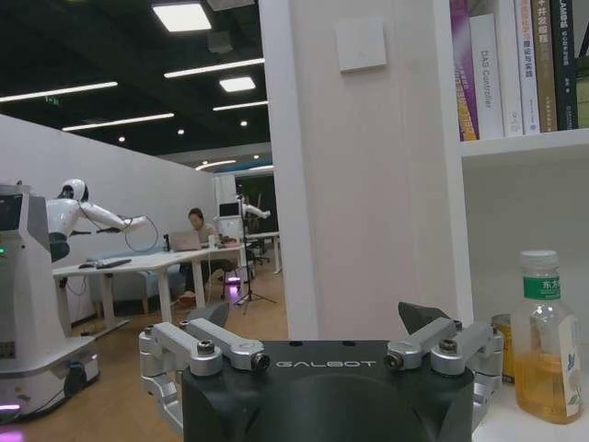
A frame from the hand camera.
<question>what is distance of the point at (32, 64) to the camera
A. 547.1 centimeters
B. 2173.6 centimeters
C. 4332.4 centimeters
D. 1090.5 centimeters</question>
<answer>A.</answer>
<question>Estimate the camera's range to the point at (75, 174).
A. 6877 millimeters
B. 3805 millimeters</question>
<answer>B.</answer>
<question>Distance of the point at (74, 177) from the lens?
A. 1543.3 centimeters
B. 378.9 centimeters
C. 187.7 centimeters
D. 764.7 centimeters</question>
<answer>B.</answer>
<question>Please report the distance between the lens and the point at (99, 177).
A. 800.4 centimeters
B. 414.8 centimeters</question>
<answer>B.</answer>
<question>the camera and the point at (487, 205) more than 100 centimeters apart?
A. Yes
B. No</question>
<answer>B.</answer>
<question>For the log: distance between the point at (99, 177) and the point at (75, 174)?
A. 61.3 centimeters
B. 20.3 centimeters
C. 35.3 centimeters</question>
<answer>C.</answer>
